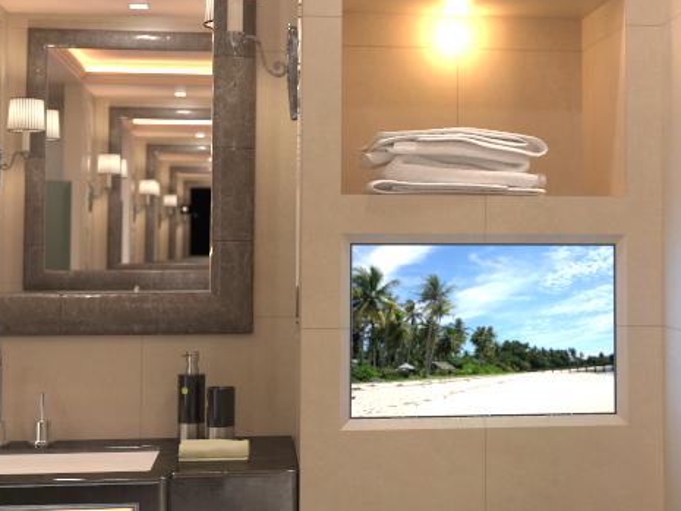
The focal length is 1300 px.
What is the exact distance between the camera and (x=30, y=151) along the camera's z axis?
309 centimetres

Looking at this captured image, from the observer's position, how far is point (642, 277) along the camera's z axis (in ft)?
8.88

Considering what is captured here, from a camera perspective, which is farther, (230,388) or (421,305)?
(230,388)

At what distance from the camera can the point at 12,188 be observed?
3.09 meters

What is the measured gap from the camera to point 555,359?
2.72 m

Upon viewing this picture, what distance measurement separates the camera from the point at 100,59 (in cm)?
310

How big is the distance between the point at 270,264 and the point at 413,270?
0.56 meters

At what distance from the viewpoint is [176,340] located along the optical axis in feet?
10.3

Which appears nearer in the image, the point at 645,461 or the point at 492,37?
the point at 645,461

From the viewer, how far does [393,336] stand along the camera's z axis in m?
2.69

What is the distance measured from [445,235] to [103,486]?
84cm

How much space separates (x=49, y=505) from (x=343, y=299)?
689 mm

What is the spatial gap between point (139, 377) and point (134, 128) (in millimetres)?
586

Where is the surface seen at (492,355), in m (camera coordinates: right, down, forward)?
(0.32, 0.21, 2.71)

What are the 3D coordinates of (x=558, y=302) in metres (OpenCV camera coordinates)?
(0.46, 0.10, 2.72)

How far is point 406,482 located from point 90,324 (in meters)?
0.88

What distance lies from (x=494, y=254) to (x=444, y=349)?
223 millimetres

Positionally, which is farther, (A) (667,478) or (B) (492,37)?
(B) (492,37)

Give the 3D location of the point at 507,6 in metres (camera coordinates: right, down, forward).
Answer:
(0.38, -0.57, 2.92)

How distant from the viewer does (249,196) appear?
10.2ft

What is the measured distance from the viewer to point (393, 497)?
8.78 ft
